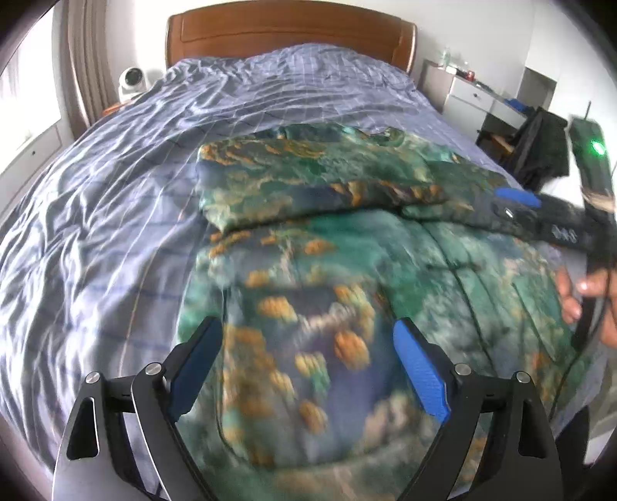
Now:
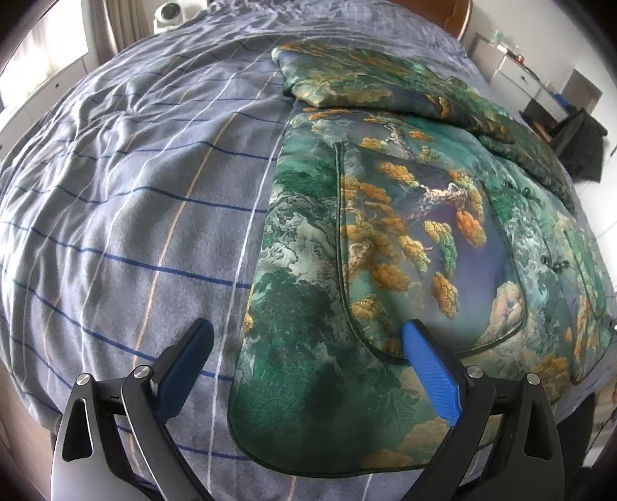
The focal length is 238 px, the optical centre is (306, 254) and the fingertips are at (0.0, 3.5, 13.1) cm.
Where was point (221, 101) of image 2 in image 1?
[150, 226]
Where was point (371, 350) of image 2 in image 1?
[241, 461]
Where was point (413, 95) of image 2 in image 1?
[317, 193]
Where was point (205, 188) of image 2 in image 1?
[138, 332]
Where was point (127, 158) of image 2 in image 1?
[84, 294]
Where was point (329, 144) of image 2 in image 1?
[220, 288]
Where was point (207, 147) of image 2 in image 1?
[135, 293]
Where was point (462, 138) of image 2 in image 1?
[376, 224]
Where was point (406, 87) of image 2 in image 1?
[314, 180]
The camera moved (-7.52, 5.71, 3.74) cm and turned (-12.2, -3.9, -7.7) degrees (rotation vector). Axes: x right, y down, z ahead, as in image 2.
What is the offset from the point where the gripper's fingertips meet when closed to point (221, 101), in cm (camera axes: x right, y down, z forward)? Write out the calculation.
In image 1: (150, 226)
Lens distortion: too large to triangulate
Depth by eye ≈ 20.9 cm
Right of the camera ≈ -9.3 cm
Down from the camera ≈ -16.8 cm
Offset = (right, down, depth) − fingertips = (-9.3, -16.8, 20.9) − (0.0, 3.5, 13.1) = (-9.3, -20.3, 7.8) cm
Would closing now pinch that exact spot? no
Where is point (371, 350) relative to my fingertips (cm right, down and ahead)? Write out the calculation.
In image 1: (241, 461)
Lens distortion: too large to triangulate
Depth by eye ≈ 8.9 cm
Right of the camera ≈ 2.7 cm
Down from the camera ≈ 3.9 cm
Offset = (right, down, depth) − fingertips = (2.7, 3.9, 8.9) − (0.0, 3.5, 13.1) = (2.7, 0.4, -4.2) cm
Would closing now pinch that exact spot? maybe
